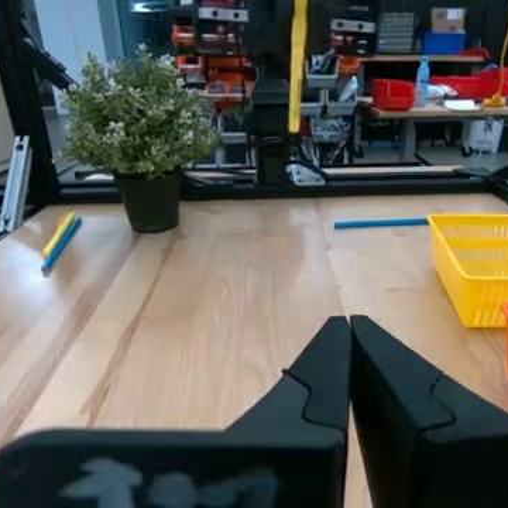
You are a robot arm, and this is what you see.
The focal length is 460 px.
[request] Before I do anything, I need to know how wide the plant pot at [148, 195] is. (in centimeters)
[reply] It's about 6.9 cm across.
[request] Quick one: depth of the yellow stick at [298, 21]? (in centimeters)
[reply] The yellow stick at [298, 21] sits about 41.6 cm away.
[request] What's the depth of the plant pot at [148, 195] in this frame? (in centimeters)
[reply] Close to 57.1 cm.
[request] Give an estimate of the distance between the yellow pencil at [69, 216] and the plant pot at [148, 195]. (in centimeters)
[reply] They're about 15.4 cm apart.
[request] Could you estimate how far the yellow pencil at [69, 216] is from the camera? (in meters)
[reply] That's 0.640 m.
